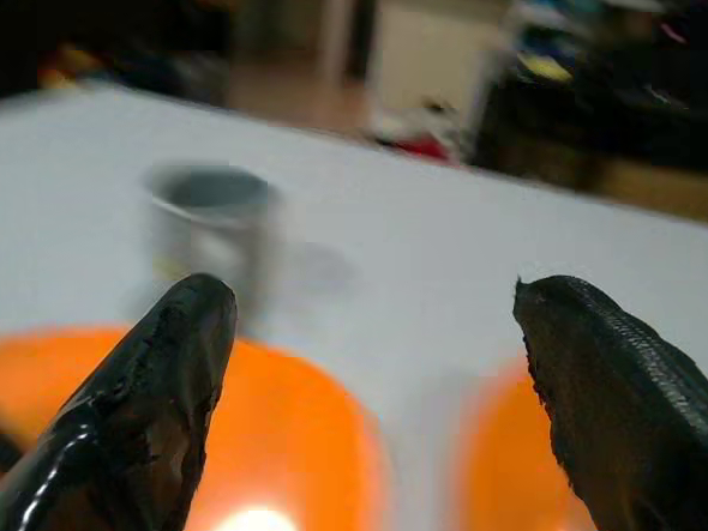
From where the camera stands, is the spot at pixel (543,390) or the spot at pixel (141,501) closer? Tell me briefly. The spot at pixel (141,501) is closer.
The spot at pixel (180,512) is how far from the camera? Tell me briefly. About 72 mm from the camera.
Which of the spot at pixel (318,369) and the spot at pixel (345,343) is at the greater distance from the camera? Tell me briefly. My answer is the spot at pixel (345,343).
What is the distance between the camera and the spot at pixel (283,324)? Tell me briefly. 320 mm from the camera.
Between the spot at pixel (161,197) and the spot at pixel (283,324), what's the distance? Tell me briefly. Somewhere around 109 mm.
